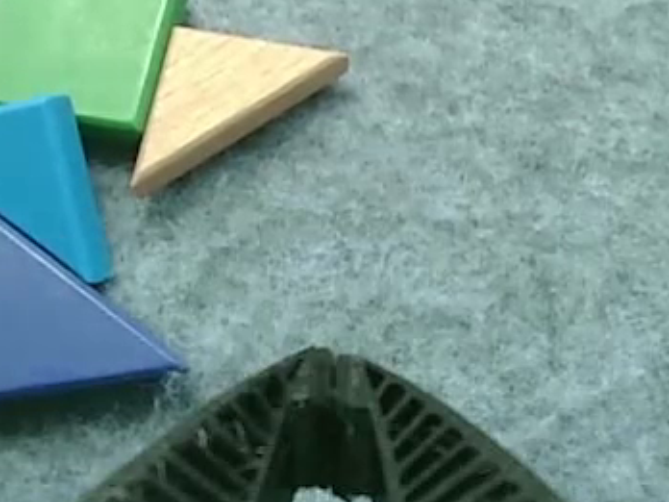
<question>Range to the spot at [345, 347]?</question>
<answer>about 161 millimeters</answer>
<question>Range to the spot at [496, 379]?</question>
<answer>about 160 millimeters</answer>
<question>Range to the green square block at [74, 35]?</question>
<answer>about 168 millimeters</answer>
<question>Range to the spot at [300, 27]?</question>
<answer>about 180 millimeters</answer>
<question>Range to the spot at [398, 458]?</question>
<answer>about 107 millimeters</answer>
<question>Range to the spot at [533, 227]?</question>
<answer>about 168 millimeters</answer>
